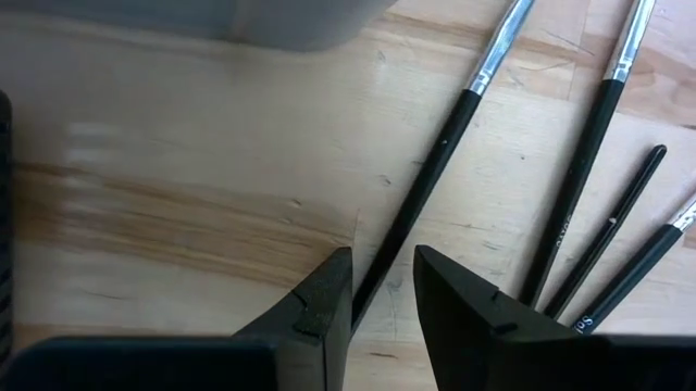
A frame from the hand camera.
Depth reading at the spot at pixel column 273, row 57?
0.097 metres.
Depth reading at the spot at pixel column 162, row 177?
0.097 metres.
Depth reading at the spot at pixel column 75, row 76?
0.090 metres.
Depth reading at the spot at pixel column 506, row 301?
0.070 metres.
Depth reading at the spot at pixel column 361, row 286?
0.112 metres.
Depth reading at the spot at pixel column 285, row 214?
0.105 metres.
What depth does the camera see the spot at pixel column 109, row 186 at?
0.095 metres.
